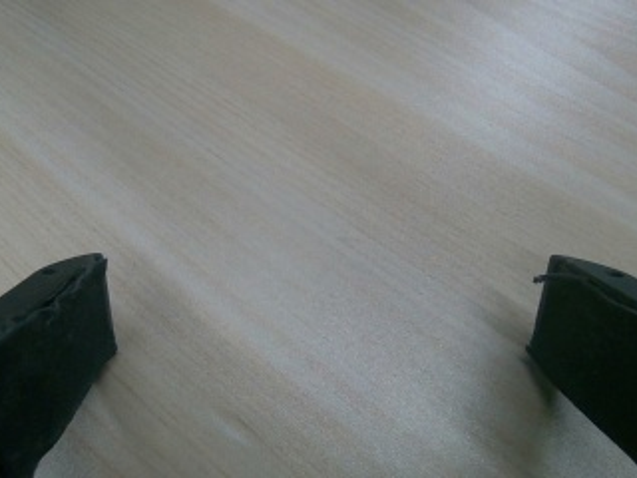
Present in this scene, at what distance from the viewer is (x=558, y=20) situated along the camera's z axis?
6.18 inches

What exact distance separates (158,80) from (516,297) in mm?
120

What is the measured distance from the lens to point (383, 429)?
0.093 meters

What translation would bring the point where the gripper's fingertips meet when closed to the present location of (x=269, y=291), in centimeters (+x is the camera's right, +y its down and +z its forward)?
(-1.1, 0.6, -0.8)

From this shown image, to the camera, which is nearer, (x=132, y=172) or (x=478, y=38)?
(x=132, y=172)

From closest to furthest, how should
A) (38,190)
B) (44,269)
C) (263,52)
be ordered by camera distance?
1. (44,269)
2. (38,190)
3. (263,52)

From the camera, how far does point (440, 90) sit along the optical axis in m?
0.138

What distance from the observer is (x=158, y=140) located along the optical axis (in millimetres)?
122

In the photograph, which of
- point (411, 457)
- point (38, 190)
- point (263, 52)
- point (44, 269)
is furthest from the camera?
point (263, 52)

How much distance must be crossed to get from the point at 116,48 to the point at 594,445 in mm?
169

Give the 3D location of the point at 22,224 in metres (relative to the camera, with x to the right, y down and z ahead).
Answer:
(-0.078, -0.004, 0.107)

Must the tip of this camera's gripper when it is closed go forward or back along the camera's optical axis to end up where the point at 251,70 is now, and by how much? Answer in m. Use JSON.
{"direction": "forward", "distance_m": 0.024}

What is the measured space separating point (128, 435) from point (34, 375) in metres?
0.036

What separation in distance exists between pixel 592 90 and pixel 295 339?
0.401ft

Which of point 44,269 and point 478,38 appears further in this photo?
point 478,38

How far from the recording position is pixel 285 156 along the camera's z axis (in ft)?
0.403

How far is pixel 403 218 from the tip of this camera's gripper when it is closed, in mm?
27

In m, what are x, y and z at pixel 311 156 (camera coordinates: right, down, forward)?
(-0.002, -0.024, 0.123)

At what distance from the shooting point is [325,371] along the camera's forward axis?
9.8cm

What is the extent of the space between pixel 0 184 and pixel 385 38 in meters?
0.127

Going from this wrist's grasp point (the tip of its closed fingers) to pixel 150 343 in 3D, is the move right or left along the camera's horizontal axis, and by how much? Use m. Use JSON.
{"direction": "left", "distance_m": 0.037}

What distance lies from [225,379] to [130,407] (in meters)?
0.021

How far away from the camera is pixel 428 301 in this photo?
0.352 feet

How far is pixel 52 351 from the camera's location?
63 mm

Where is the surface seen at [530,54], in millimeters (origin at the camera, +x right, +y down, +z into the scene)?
(69, -61, 149)

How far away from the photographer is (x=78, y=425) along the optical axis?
8.8 centimetres

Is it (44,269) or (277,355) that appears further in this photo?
(277,355)
